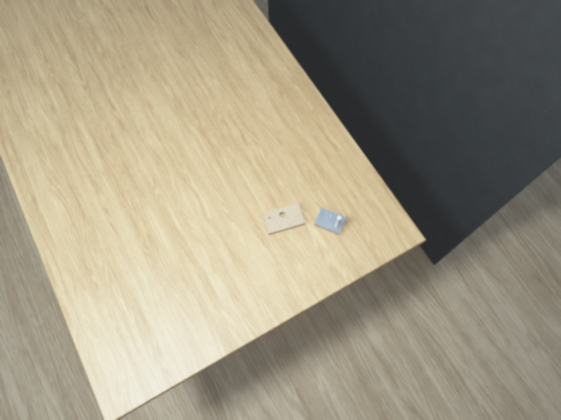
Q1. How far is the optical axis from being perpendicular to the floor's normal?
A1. 68°

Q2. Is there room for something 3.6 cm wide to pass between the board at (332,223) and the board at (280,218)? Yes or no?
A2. No

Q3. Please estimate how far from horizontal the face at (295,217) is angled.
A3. 0°

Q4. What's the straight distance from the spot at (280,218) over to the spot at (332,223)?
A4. 13.7 cm

